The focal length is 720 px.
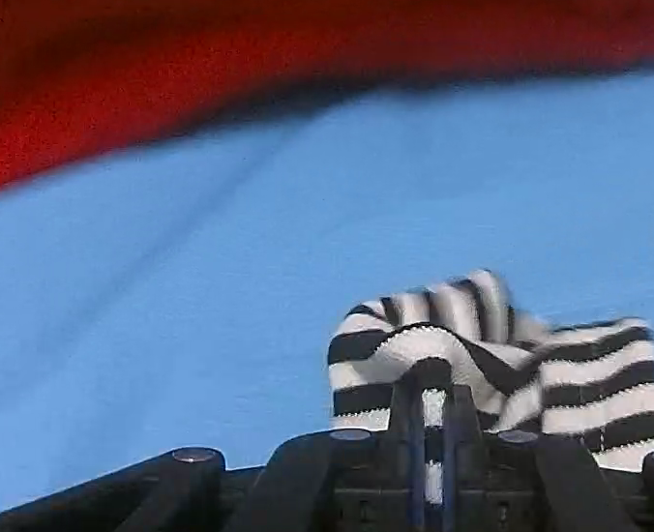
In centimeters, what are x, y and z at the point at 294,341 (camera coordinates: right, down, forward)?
(-1.4, 3.1, 29.4)

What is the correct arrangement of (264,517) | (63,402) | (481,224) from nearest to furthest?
(264,517), (63,402), (481,224)

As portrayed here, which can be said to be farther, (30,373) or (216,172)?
(216,172)

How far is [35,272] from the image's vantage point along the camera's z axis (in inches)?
13.31

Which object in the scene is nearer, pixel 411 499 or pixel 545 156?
pixel 411 499

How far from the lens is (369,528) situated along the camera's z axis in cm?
10.0

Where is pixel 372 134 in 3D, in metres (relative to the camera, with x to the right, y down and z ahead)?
(0.024, -0.071, 0.387)

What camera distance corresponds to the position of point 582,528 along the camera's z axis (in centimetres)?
7.4

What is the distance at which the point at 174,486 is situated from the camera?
3.51 inches

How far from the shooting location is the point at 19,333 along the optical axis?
1.021 feet

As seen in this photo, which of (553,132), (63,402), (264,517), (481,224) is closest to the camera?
(264,517)

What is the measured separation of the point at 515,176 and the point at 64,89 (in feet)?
0.812

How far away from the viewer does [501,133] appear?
0.378 m

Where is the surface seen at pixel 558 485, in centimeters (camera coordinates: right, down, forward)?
(2.9, 2.9, 8.7)

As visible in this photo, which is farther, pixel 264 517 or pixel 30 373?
pixel 30 373

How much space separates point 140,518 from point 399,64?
14.07 inches

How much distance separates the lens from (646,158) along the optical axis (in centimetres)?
35.1

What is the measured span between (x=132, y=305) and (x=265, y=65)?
152 millimetres

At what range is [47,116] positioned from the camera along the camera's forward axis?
378 millimetres

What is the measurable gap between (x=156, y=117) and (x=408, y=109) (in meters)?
0.143

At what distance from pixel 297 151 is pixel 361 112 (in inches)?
1.90

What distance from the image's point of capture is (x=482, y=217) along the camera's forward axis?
333 mm
